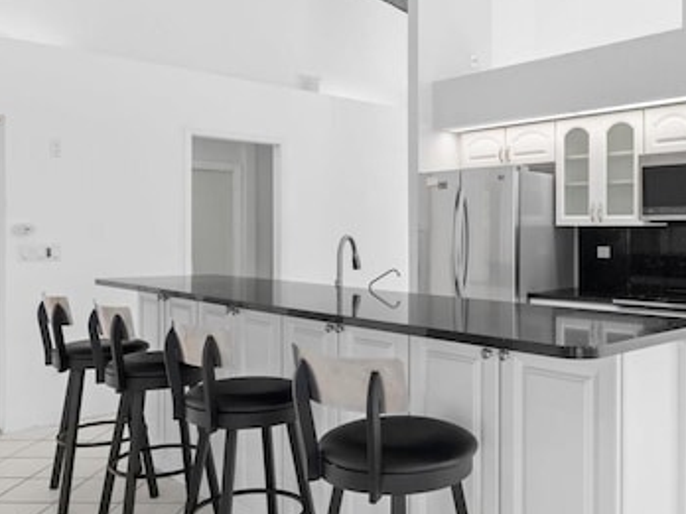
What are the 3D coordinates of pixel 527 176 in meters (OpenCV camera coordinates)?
(1.29, -0.56, 4.89)

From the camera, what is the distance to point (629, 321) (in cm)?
215

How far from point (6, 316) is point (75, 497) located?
167 centimetres

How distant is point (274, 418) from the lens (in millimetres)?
2495

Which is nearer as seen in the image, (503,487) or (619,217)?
(503,487)

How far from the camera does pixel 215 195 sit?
6.82m

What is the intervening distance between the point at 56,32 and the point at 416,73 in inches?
102

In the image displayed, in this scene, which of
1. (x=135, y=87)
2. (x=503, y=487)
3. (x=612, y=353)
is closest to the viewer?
(x=612, y=353)

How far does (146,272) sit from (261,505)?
9.00ft

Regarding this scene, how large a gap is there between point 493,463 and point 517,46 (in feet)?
18.6

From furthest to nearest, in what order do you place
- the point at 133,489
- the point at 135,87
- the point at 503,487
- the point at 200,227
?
the point at 200,227 > the point at 135,87 > the point at 133,489 > the point at 503,487

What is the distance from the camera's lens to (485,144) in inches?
215

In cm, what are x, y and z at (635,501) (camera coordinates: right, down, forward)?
(78, 65, 187)

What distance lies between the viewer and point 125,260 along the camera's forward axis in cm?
546

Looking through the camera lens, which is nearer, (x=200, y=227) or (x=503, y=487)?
(x=503, y=487)

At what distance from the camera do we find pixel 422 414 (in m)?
2.34

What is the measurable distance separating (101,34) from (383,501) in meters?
4.34

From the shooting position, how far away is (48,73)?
5.08 meters

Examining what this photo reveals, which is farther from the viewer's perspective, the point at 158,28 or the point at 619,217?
the point at 158,28

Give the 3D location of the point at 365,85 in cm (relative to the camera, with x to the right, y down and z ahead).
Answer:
(25, -176, 733)

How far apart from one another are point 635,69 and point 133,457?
3490mm

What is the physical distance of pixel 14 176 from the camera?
4972mm

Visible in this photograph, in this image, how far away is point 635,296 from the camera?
443 centimetres
